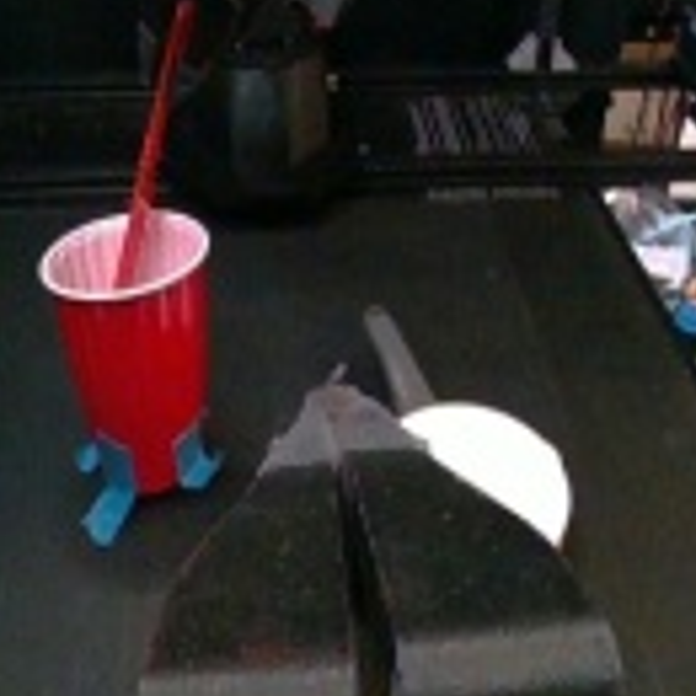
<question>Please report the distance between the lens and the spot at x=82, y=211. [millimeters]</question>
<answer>Approximately 707 millimeters.</answer>
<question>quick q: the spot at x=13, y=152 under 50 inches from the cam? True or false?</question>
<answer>true</answer>
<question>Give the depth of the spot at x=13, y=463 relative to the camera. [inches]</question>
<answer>The depth is 20.4 inches.</answer>
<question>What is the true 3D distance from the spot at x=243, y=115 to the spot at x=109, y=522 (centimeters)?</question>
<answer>It's about 30.3 centimeters.</answer>
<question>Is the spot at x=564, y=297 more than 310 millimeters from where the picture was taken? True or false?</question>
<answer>true</answer>
